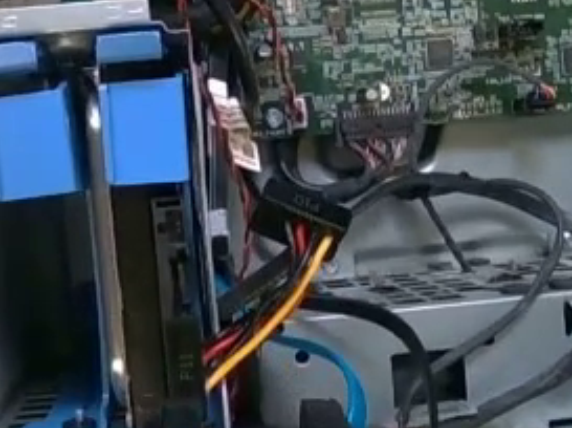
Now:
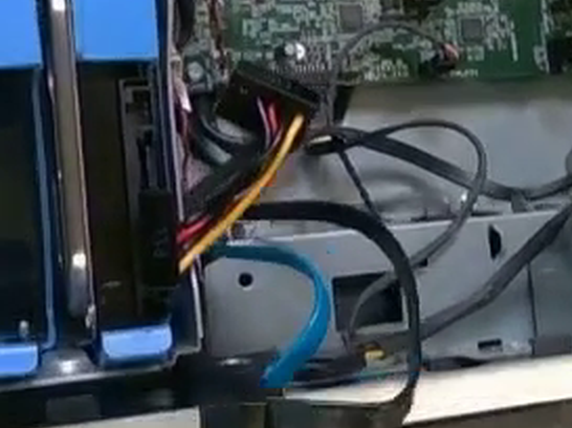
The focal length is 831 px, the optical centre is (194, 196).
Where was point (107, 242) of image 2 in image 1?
[142, 354]
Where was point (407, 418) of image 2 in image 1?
out of view
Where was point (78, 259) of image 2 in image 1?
[117, 365]
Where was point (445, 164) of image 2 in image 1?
[542, 205]
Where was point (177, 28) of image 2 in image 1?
[240, 97]
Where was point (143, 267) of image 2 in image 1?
[174, 383]
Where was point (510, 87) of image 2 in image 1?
out of view
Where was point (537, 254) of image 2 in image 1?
out of view
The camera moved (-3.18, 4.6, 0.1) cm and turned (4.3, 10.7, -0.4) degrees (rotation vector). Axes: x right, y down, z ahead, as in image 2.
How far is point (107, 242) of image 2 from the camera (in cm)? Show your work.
In image 1: (142, 354)
Lens distortion: small
Without the rotation = (142, 354) rotated by (-4.3, -10.7, 0.4) degrees = (-21, 425)
Parallax in y = 425 - 242 = 183 px
Pixels from centre = 425 - 196 = 229 px
Depth = (focal length * move down - pixels from centre * move ahead) / parallax = (831 * 4.6 - 229 * 0.1) / 183 = (3822.6 - 22.9) / 183 = 3799.7 / 183 = 20.8 cm
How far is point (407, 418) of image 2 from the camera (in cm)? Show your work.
In image 1: out of view, so can't triangulate
Depth by eye ~ 20.0 cm
